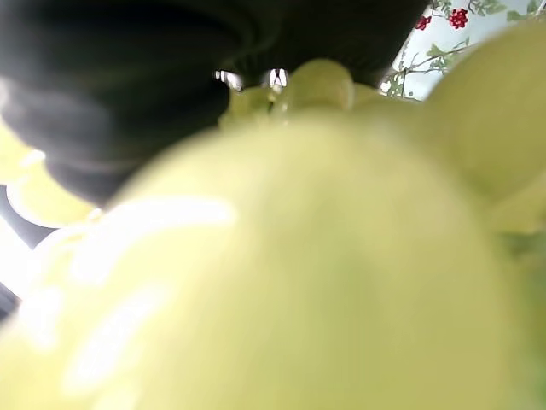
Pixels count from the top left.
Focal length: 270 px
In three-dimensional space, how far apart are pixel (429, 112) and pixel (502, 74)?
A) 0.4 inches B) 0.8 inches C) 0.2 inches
B) 0.8 inches
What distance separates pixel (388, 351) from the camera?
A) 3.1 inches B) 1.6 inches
A) 3.1 inches
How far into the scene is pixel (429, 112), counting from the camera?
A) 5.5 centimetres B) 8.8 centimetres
B) 8.8 centimetres
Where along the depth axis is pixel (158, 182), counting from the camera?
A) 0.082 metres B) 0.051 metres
A) 0.082 metres
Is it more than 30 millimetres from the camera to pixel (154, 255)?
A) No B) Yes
B) Yes
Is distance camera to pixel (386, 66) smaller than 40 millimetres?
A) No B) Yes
A) No
